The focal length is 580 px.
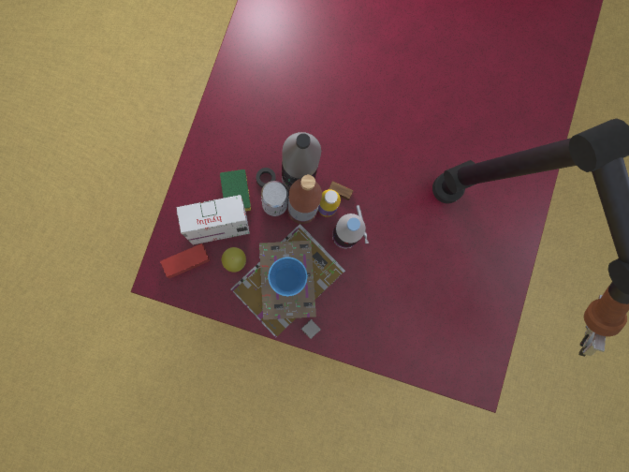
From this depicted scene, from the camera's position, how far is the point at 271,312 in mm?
1422

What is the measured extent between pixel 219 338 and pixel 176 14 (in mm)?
1292

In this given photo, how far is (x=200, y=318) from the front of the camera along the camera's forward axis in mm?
2140

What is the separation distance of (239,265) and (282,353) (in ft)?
2.56

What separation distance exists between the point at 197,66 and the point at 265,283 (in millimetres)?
1210

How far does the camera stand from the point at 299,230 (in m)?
1.48

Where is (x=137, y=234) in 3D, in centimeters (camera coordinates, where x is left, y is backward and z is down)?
(66.9, -217.3, -0.5)

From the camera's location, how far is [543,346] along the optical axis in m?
2.20

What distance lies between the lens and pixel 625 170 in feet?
2.96

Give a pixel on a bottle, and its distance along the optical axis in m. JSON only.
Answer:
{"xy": [348, 230], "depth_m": 1.380}

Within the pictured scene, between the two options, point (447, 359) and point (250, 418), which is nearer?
point (447, 359)

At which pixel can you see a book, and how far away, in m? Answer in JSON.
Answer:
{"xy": [276, 302], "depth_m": 1.427}

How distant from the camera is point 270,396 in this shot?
2.11 meters

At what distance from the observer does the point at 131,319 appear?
2.12 m

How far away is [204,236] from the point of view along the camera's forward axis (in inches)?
55.78

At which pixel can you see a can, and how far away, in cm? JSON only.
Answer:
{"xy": [274, 198], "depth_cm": 140.9}

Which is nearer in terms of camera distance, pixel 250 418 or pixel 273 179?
pixel 273 179

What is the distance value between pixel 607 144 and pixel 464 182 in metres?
0.52

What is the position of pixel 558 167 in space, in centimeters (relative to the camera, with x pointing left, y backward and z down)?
(-40.8, -100.3, -11.5)

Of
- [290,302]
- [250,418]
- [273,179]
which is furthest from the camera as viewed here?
[250,418]
